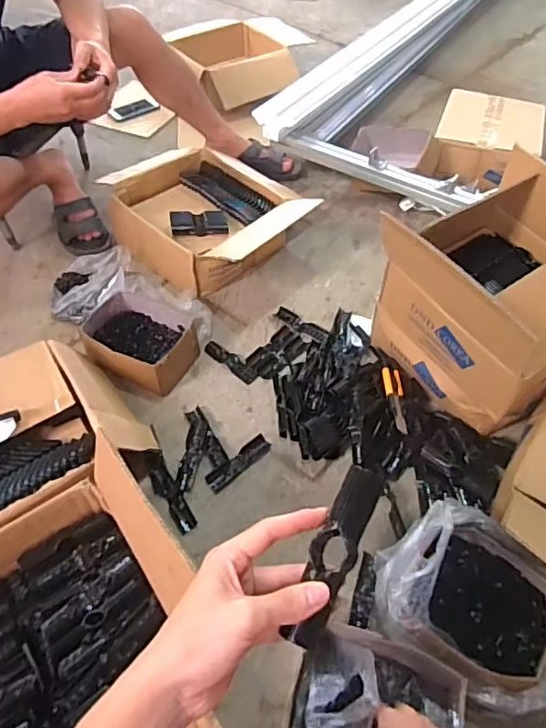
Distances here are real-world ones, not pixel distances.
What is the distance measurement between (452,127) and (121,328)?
1020mm

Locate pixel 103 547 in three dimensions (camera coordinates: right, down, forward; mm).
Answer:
(-242, 256, 848)

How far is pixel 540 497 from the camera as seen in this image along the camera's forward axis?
833mm

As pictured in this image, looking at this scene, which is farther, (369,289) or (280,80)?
(280,80)

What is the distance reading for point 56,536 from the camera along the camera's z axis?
2.887 feet

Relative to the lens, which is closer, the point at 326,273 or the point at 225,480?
the point at 225,480

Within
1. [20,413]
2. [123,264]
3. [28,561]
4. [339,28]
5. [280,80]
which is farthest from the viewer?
[339,28]

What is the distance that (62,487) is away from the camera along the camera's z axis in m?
0.869

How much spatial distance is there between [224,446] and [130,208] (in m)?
0.618

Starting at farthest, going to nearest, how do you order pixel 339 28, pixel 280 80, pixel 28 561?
pixel 339 28, pixel 280 80, pixel 28 561

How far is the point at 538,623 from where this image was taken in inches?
32.16

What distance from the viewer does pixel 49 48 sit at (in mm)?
1184

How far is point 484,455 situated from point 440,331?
239 millimetres

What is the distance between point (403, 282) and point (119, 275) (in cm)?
60.6

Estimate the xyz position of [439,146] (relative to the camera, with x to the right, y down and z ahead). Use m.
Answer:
(0.437, -0.572, 1.375)

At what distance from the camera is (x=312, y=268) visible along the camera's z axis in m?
1.313

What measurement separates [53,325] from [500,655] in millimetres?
999

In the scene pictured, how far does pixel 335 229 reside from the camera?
1.403m

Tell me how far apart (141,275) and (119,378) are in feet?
0.895

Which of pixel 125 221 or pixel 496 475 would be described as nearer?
pixel 496 475

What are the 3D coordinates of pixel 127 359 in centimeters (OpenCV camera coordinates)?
(-27.1, -1.6, 106.4)

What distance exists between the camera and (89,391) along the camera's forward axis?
985 millimetres

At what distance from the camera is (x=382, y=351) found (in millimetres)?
1120
